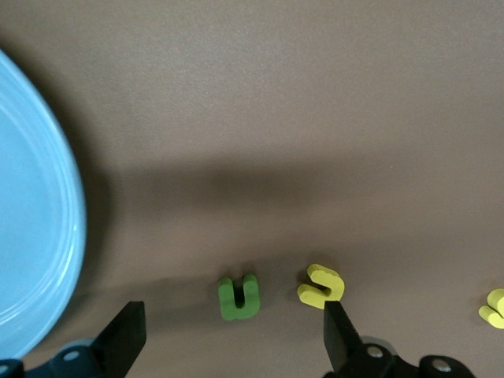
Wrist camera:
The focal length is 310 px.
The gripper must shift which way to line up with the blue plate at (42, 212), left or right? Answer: left
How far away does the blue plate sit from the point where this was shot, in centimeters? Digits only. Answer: 15.6
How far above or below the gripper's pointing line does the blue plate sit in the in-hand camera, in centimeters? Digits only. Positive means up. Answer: 5.3
